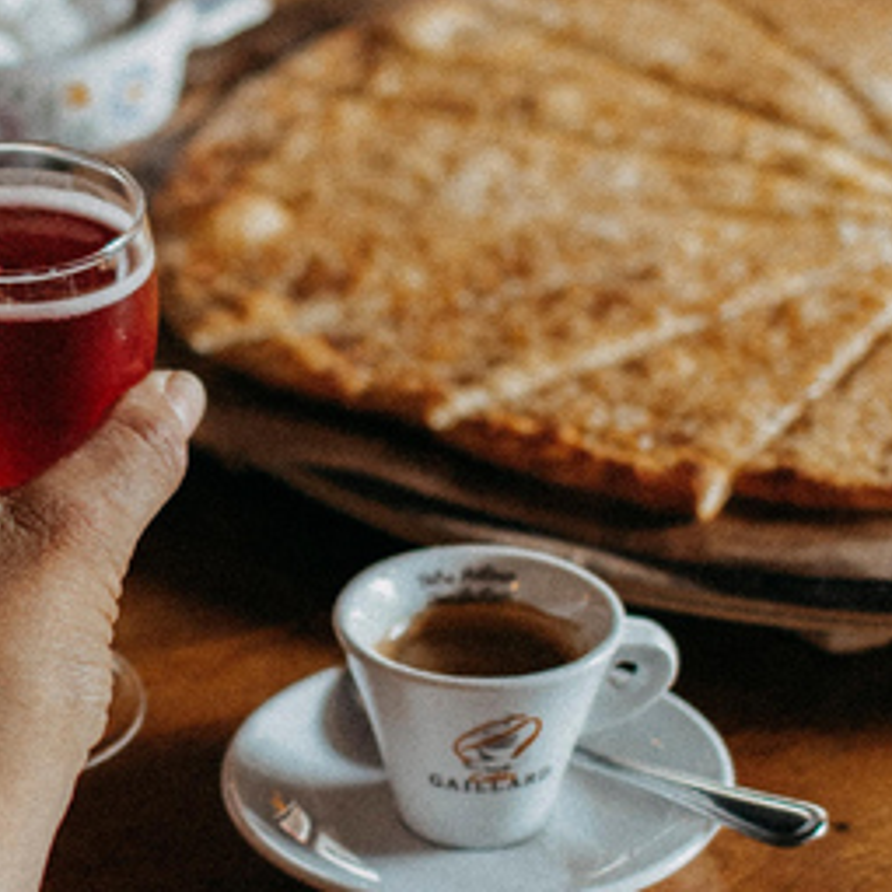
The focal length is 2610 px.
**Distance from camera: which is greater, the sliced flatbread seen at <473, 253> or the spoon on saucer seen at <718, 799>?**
sliced flatbread

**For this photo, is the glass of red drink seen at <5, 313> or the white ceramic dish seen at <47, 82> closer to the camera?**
glass of red drink

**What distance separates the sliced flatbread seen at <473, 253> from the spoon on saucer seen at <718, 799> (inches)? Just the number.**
10.5

